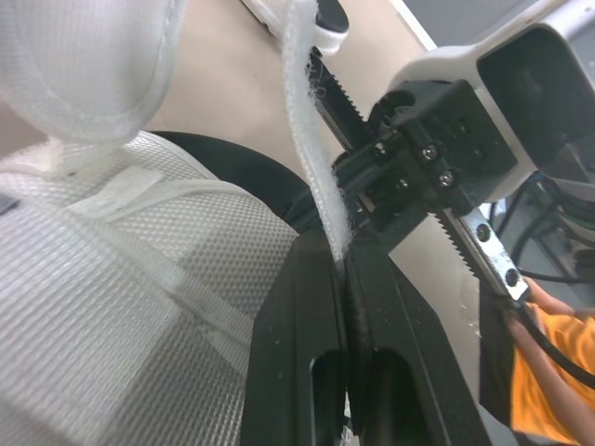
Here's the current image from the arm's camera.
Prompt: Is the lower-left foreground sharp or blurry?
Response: Somewhat blurry

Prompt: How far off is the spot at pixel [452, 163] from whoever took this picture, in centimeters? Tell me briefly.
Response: About 11.3 centimeters from the camera.

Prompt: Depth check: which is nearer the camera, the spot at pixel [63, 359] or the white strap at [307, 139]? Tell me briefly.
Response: Closer: the spot at pixel [63, 359]

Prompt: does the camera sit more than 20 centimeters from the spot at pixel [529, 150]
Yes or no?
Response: No.

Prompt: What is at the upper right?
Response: It is part of a white and black robot arm.

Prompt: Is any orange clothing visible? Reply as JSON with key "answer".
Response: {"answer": "yes"}

